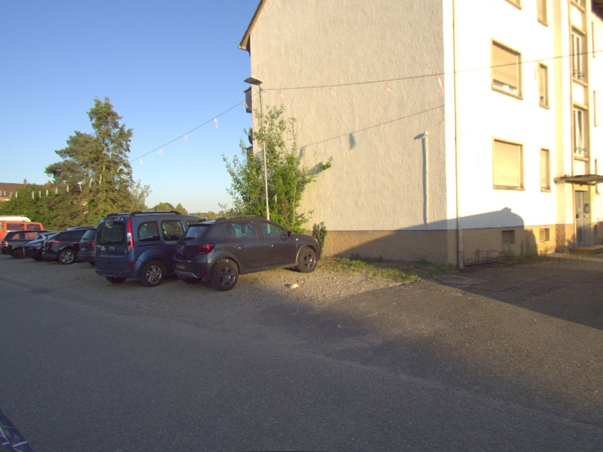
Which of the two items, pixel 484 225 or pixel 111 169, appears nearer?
pixel 484 225

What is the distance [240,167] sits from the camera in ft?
44.8

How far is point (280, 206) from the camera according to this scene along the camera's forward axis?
44.5ft

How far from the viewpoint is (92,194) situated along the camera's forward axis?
174 ft

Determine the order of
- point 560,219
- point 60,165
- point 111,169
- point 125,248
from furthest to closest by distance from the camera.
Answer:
point 60,165 > point 111,169 > point 560,219 > point 125,248

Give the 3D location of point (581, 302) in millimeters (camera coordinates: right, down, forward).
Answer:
(4227, 1120, 5857)

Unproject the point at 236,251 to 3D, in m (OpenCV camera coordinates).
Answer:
(-1.46, 0.55, 8.37)

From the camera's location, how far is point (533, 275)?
828 centimetres

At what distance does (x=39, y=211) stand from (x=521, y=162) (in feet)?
272

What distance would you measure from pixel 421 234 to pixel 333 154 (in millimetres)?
4292

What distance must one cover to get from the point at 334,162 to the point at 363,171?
4.61 ft

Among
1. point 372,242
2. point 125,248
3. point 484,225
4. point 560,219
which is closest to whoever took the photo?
point 125,248

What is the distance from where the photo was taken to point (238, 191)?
12.6m

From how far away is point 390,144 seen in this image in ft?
36.0

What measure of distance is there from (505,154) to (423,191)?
338 cm

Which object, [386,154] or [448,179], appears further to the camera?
[386,154]

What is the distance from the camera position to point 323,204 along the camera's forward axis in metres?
13.4

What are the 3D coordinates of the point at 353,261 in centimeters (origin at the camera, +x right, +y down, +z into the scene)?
(157, 104, 1149)

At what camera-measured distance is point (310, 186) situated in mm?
14014

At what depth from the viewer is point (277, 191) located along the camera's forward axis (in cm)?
1275

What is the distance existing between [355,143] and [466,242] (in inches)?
175

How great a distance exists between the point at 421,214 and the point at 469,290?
12.0ft

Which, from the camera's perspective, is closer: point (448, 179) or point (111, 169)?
point (448, 179)
